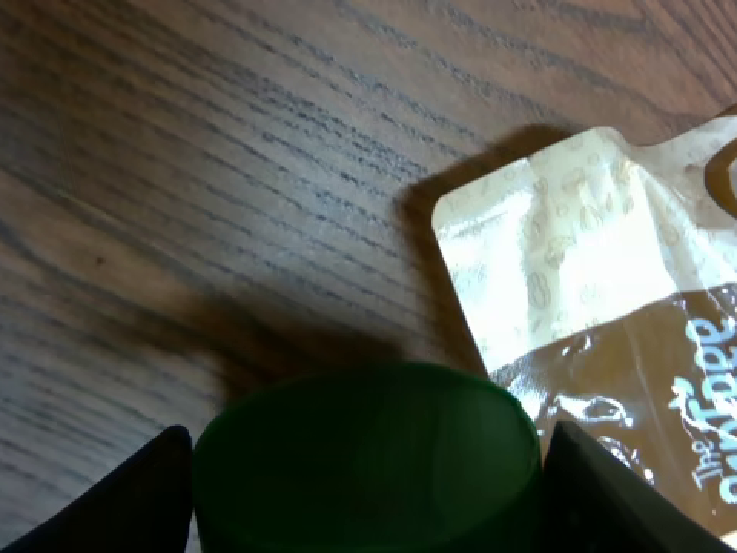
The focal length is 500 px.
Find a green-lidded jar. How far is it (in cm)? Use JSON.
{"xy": [376, 458], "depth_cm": 7.8}
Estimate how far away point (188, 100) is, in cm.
10.5
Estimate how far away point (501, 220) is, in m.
0.116
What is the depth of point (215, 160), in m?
0.109
